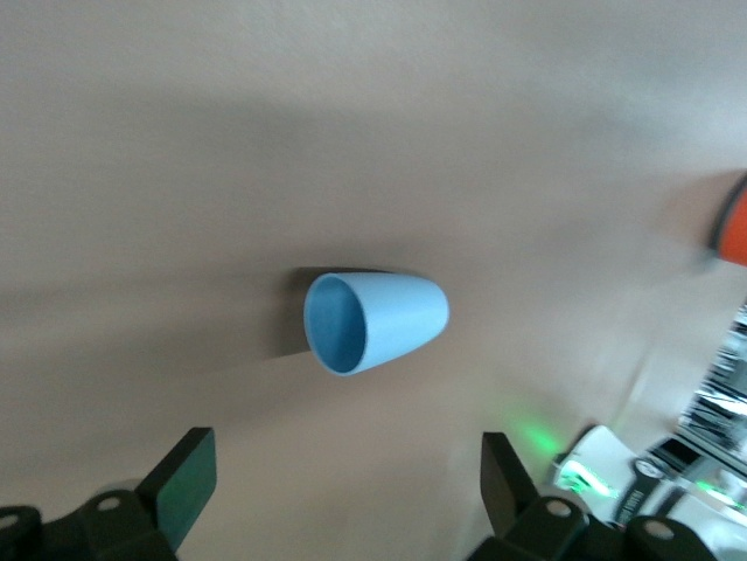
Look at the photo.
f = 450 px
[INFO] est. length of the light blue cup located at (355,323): 5 inches
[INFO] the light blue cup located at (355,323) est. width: 3 inches
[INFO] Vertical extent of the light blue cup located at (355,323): 3 inches
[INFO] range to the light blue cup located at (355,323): 15 inches
